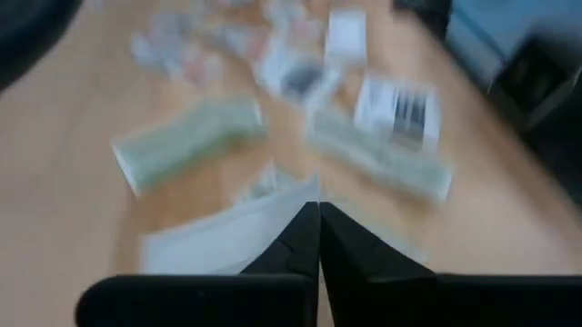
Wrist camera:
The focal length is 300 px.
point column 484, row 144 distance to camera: 7.1 in
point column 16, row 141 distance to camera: 6.2 in
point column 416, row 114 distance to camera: 7.6 in
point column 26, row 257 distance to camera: 4.7 in
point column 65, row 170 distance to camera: 5.8 in
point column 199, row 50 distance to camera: 8.8 in
